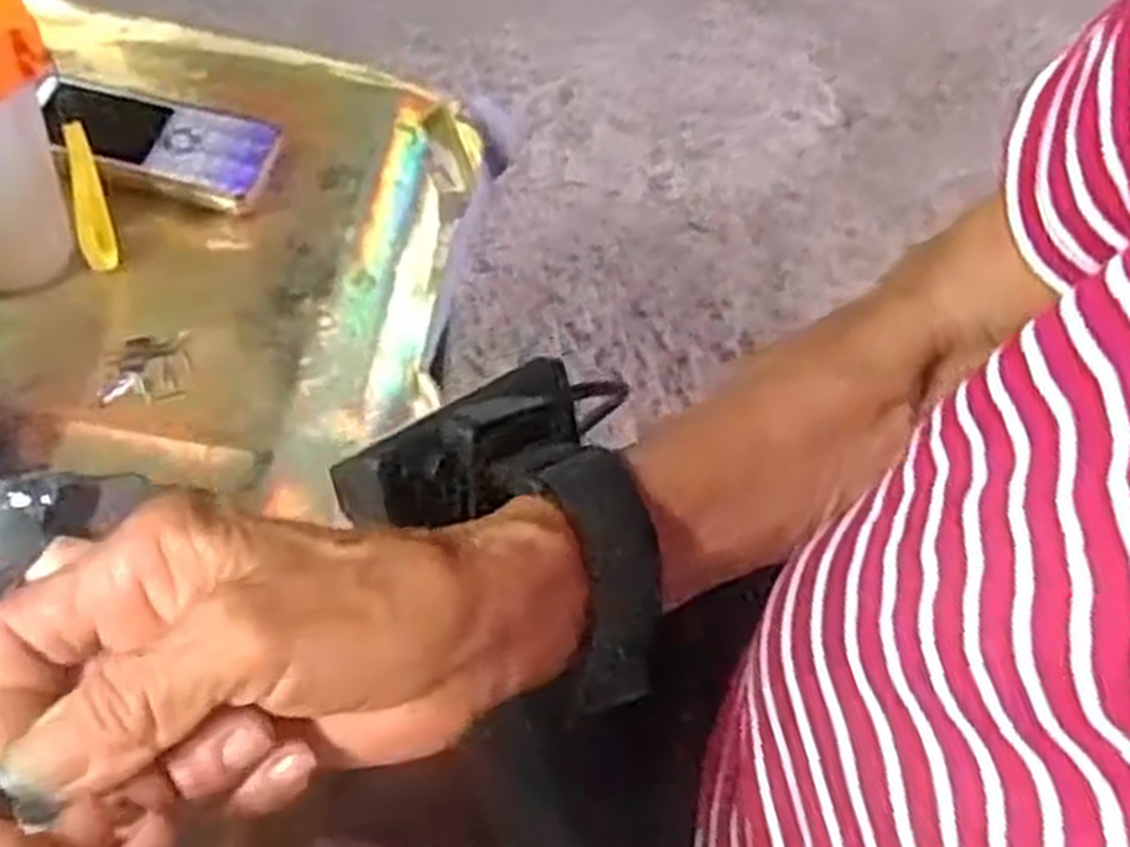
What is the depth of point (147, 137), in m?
0.557
